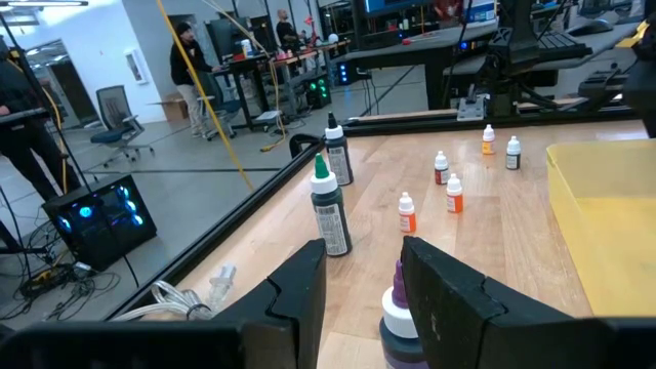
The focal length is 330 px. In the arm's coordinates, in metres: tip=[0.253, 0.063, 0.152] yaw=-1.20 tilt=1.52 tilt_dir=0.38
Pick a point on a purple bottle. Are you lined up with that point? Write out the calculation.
Purple bottle: at (400, 338)
Where the gripper would land, going straight down: below the image
Offset right in the image ≈ 0.016 m
Offset up in the image ≈ 0.068 m
Image right, in the arm's axes = (cos(yaw), sin(yaw)) = (cos(-1.20), sin(-1.20)) = (0.362, -0.932)
Image up, in the arm's axes = (-sin(yaw), cos(yaw)) = (0.932, 0.362)
Move = offset right * image right + offset up * image up = 0.016 * (0.362, -0.932) + 0.068 * (0.932, 0.362) = (0.069, 0.010) m
New position = tip + move = (0.253, 0.063) + (0.069, 0.010) = (0.322, 0.073) m
Distance to move = sqrt(0.069^2 + 0.010^2) = 0.070 m
Lined up (within 0.02 m)? 0.070 >= 0.02, so no
